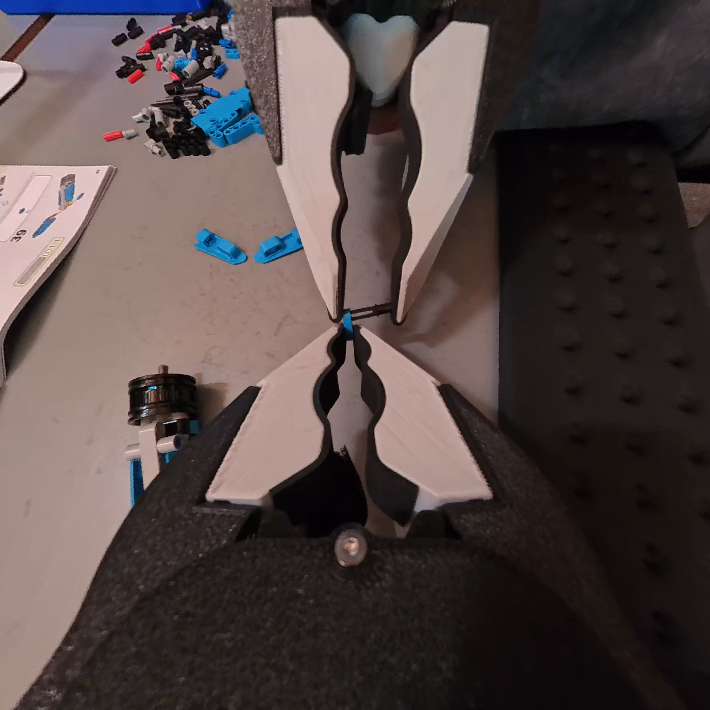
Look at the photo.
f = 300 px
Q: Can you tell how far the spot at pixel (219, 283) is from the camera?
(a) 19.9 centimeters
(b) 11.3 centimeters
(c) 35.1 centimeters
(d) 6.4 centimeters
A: (a) 19.9 centimeters
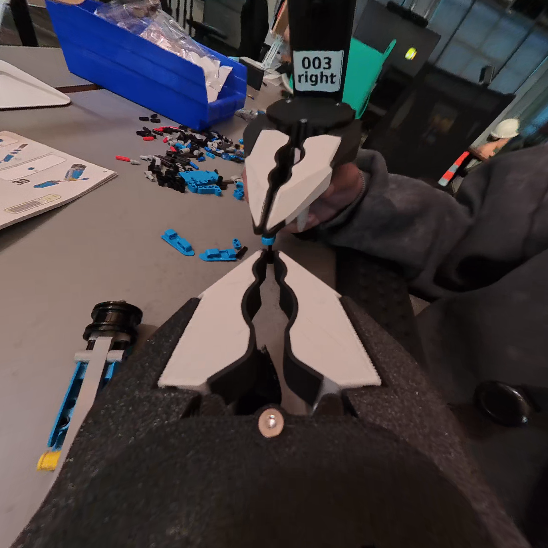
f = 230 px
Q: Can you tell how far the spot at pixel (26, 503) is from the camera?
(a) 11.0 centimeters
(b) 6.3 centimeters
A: (a) 11.0 centimeters
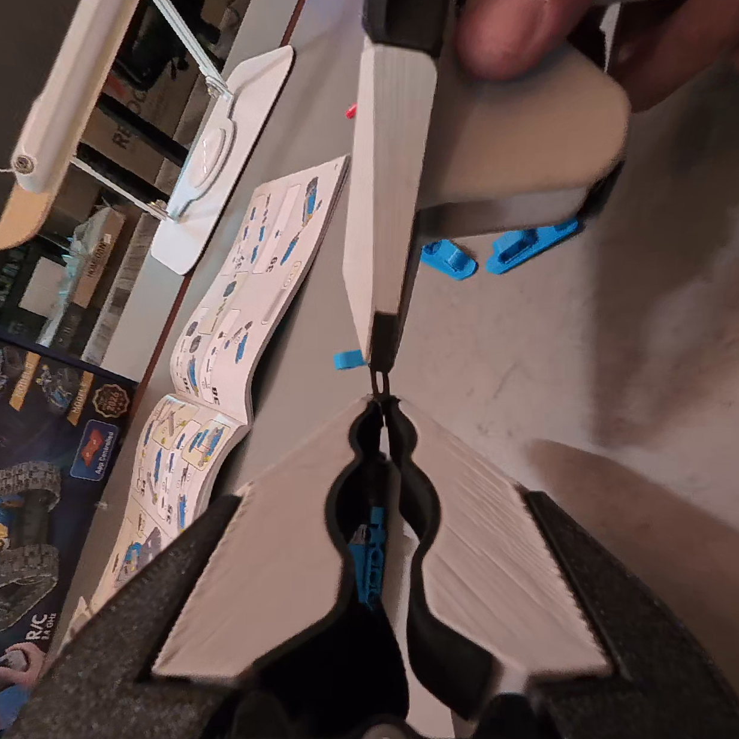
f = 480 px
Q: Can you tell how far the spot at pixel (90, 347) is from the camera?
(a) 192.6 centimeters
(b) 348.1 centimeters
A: (b) 348.1 centimeters
